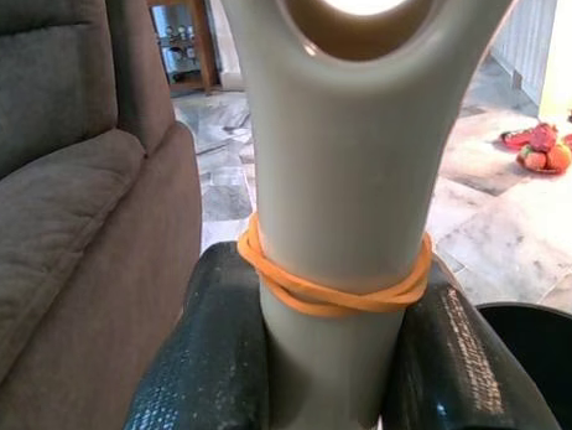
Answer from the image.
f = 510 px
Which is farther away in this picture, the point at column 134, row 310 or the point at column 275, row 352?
The point at column 134, row 310
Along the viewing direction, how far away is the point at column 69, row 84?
Approx. 0.845 m
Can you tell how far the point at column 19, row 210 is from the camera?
Approx. 0.657 m
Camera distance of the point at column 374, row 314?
Approx. 0.064 m
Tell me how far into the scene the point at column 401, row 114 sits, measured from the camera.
Approx. 0.082 m
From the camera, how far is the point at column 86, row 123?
Approx. 0.862 m
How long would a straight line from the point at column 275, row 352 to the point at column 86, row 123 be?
Approx. 0.881 m
